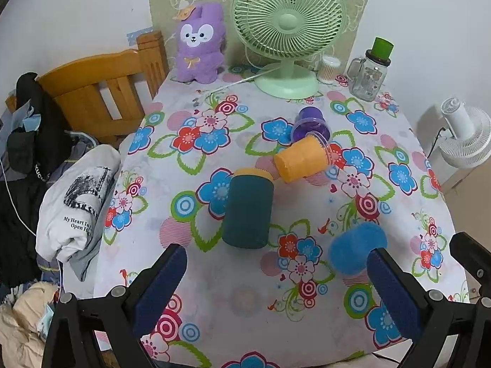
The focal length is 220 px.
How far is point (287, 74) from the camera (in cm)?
53.2
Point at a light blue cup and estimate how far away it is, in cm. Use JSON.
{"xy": [356, 248], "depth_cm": 25.6}
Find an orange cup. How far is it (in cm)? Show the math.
Location: (302, 158)
Edges: (279, 175), (325, 147)
Span in pixels = sqrt((325 - 279)^2 + (175 - 147)^2) = 54 px
True span ≈ 9.1 cm
Depth = focal length * true span / span in pixels = 220 * 9.1 / 54 = 37.1 cm
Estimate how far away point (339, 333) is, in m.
0.257
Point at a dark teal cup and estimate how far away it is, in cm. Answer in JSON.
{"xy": [248, 211], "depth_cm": 29.5}
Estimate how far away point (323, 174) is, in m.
0.408
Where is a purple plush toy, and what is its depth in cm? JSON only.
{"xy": [199, 43], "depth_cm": 44.3}
